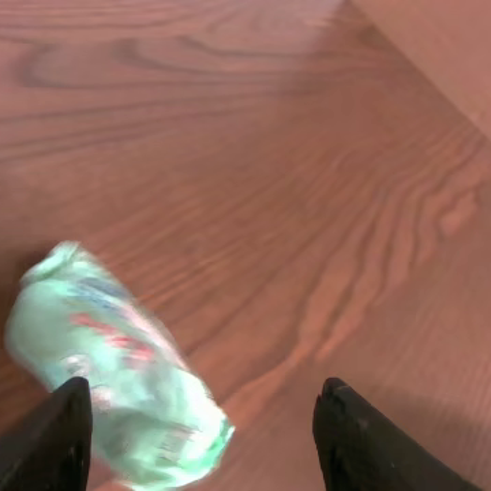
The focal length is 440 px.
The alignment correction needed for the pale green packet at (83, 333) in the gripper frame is 4.4 centimetres left and 3.2 centimetres down.
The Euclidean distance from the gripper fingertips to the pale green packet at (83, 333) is 8.6 centimetres.
